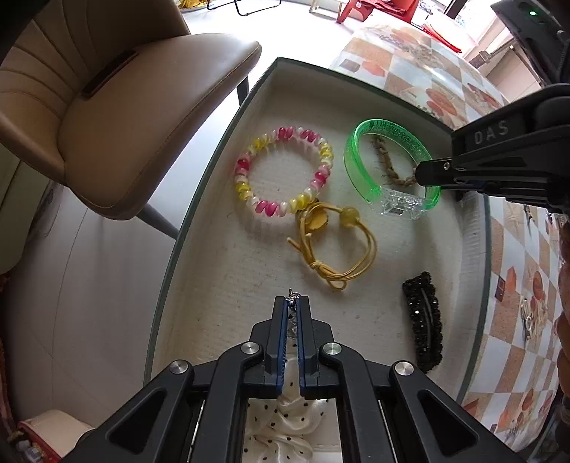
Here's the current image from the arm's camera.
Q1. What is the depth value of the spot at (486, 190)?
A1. 10.8 cm

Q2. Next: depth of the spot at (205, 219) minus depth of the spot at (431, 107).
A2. -8.1 cm

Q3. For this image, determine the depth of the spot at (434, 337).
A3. 13.4 cm

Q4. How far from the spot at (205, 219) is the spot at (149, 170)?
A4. 25.1 cm

